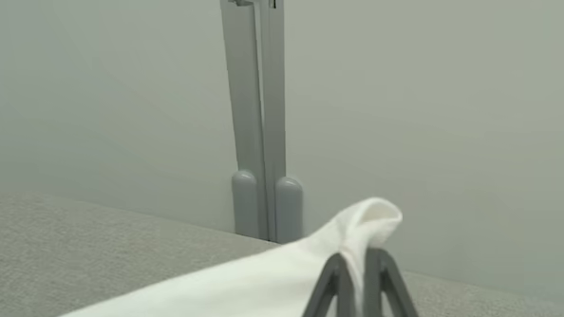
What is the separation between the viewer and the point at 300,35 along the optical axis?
57.5 cm

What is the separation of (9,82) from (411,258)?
646mm

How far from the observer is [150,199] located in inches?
30.69

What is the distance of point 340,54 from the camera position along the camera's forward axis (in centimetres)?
56.8

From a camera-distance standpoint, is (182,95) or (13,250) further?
(182,95)

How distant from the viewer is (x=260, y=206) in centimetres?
71.0

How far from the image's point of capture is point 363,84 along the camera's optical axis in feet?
1.886

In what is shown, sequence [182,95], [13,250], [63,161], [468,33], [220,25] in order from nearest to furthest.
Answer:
[13,250] < [468,33] < [220,25] < [182,95] < [63,161]

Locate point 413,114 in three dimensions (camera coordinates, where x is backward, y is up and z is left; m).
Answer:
(-0.570, 0.054, -0.160)

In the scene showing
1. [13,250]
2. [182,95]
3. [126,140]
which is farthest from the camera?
[126,140]

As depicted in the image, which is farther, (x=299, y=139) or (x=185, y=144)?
(x=185, y=144)

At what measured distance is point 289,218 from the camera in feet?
2.291

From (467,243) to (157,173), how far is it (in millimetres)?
476

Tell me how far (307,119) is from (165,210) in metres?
0.297

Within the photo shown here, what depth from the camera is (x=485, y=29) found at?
19.69 inches

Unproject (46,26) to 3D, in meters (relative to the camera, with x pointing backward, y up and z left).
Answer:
(-0.686, 0.172, 0.309)

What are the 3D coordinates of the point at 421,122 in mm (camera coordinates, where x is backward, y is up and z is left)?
(-571, 44, -171)

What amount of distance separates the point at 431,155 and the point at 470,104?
0.080m

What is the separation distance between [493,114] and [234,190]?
37.4 cm

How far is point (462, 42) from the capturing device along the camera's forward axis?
20.26 inches

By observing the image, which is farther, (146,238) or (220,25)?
(220,25)

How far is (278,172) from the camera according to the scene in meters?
0.677

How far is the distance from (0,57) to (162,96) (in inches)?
9.90
